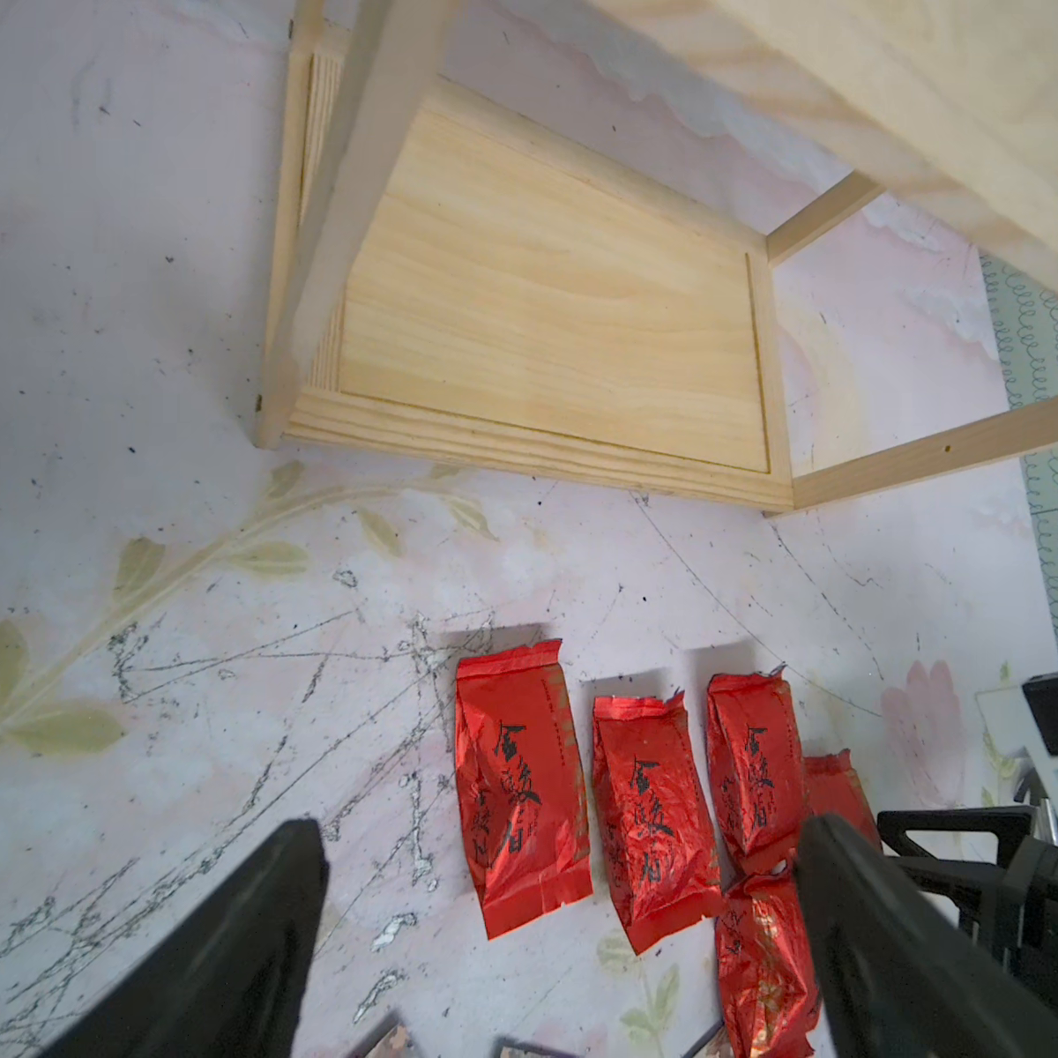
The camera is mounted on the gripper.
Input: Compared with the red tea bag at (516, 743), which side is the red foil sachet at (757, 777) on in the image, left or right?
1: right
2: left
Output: 1
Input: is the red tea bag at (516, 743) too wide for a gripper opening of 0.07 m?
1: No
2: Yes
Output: 1
